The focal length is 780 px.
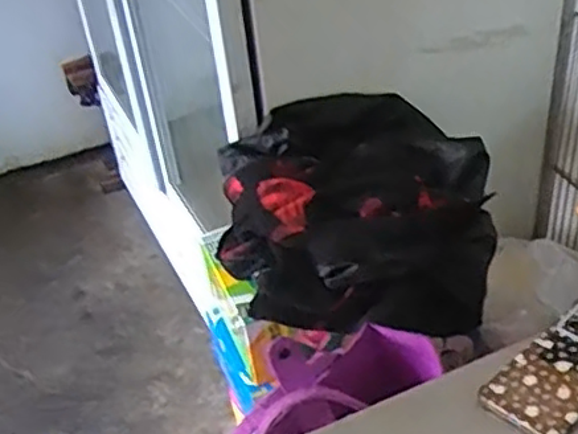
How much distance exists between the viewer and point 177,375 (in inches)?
74.76

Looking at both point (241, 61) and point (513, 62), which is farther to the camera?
point (513, 62)

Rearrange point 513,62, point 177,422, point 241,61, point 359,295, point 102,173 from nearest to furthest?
point 359,295, point 241,61, point 513,62, point 177,422, point 102,173

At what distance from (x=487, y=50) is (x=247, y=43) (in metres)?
0.391

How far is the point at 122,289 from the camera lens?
224.5cm

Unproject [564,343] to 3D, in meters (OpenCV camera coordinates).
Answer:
(0.254, 0.117, 0.718)

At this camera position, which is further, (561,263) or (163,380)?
(163,380)

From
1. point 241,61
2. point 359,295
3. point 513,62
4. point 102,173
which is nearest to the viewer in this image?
point 359,295

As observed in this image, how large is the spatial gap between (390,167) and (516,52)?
13.27 inches

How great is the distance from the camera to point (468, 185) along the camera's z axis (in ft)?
3.545

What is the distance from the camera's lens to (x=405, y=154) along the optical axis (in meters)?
1.073

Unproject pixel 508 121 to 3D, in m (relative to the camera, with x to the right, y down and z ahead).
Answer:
(0.363, -0.158, 1.299)

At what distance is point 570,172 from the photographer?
136.9cm

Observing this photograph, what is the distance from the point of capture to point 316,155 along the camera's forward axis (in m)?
1.069

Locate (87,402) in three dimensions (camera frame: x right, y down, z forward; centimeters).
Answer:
(-47.7, 44.1, 183.8)

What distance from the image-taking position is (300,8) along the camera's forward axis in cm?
103.7

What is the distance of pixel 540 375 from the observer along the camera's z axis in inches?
27.29

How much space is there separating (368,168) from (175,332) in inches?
40.24

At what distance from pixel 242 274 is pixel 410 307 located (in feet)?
0.728

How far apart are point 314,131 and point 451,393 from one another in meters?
0.486

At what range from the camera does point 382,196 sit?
103.5 centimetres

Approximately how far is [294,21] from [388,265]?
353 millimetres

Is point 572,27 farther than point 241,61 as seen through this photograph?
Yes
